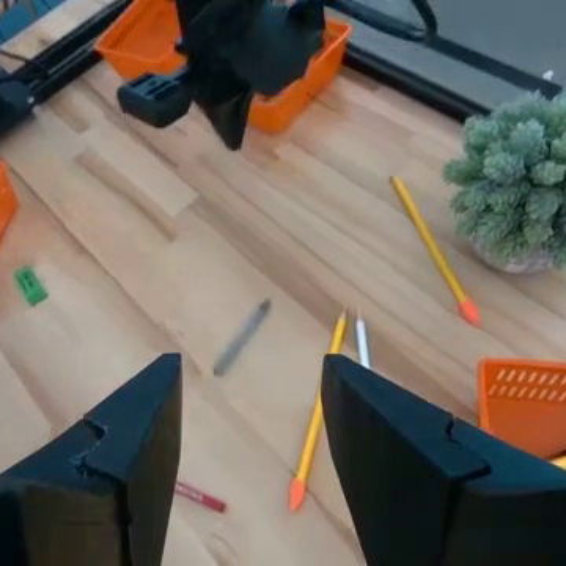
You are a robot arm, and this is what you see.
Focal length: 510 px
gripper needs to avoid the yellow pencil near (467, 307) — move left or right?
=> left
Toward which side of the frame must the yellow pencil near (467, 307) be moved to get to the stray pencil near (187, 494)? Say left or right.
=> left
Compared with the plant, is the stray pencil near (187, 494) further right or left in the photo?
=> left
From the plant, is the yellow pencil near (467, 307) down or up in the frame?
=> down
